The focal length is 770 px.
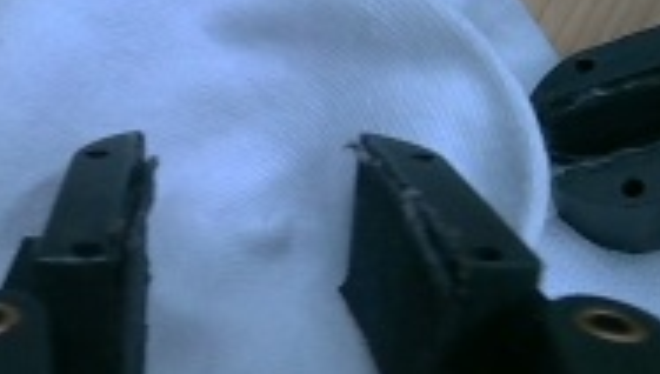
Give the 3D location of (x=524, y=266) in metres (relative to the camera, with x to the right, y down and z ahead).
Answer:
(0.017, 0.007, 0.077)

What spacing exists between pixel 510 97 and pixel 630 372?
0.052 m

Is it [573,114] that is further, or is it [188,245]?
[573,114]

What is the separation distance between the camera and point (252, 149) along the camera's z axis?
0.106m

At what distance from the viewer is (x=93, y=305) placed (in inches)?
2.75

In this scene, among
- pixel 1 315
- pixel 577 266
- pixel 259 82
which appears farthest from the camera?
pixel 577 266

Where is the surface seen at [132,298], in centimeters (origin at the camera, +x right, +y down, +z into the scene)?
(-2.0, 1.1, 7.6)

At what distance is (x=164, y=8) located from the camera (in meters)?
0.105

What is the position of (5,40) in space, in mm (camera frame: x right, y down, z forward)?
(-42, -19, 93)

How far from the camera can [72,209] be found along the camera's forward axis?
0.077m

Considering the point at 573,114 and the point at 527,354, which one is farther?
the point at 573,114

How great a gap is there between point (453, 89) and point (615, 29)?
83 mm

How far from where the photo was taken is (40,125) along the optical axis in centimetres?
9.4

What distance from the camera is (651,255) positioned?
15.3 cm

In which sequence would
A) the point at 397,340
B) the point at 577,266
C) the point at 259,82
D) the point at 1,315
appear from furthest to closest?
the point at 577,266 → the point at 259,82 → the point at 397,340 → the point at 1,315

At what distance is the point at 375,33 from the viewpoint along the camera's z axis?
0.107 metres

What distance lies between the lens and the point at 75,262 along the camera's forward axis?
0.225 ft

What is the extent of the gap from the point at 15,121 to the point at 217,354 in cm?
3.9

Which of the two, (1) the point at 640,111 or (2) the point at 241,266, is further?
(1) the point at 640,111

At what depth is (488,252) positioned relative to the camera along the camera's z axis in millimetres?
79

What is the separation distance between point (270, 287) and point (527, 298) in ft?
0.110
